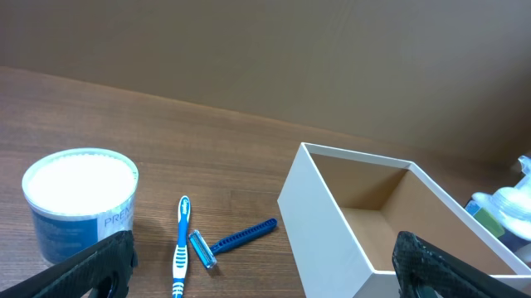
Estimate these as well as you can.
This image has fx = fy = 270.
Query: Is the direct distance between the blue toothbrush located at (185, 208) and the gripper's fingertips at most 0.4m? Format: JSON
Result: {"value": true}
Query: gripper too close to the blue razor located at (205, 252). which way should it move sideways, left or right? Format: JSON
Result: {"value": "right"}
Query: gripper needs to back off from the blue razor located at (205, 252) — up or down in the frame? Format: JSON
Result: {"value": "up"}
